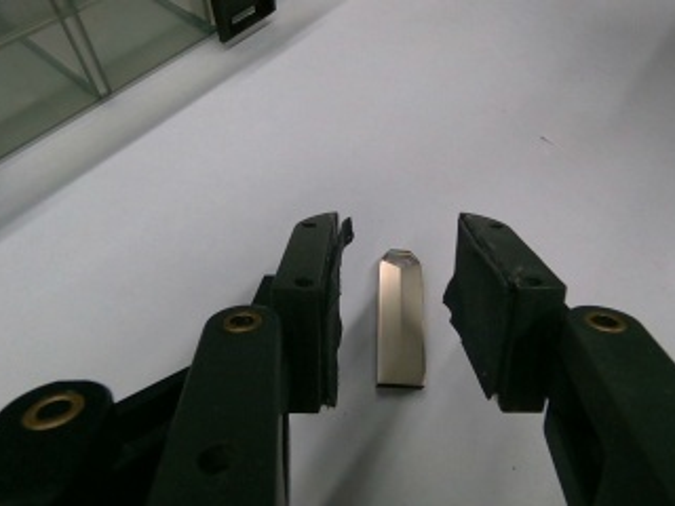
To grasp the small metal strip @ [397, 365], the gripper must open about 1.2 cm.
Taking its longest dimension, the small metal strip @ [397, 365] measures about 3.7 cm.
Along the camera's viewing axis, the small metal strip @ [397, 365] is 11.6 cm out.
